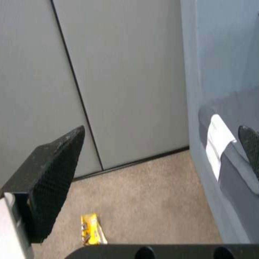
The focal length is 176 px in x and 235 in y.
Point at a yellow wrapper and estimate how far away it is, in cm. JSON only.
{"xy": [93, 233], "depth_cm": 60.9}
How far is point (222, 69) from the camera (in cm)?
49.0
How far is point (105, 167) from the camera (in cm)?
82.1
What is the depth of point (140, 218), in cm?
63.5
